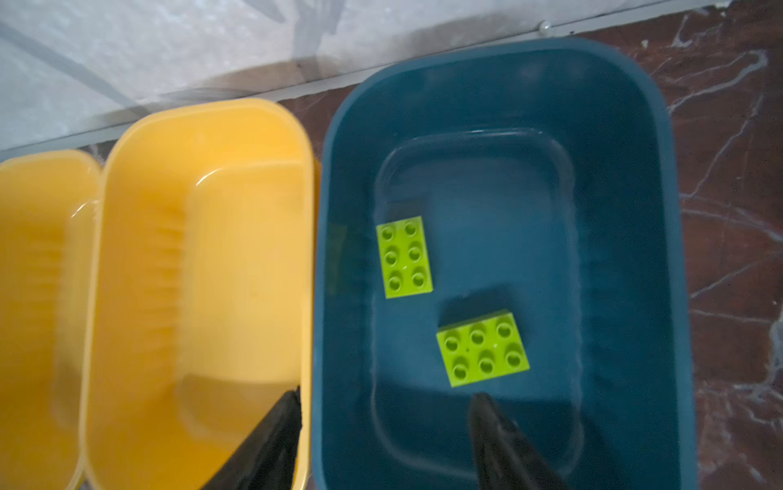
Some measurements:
Is the arm lined up on the small green brick at column 482, row 349, give or take 4 cm? Answer yes or no. no
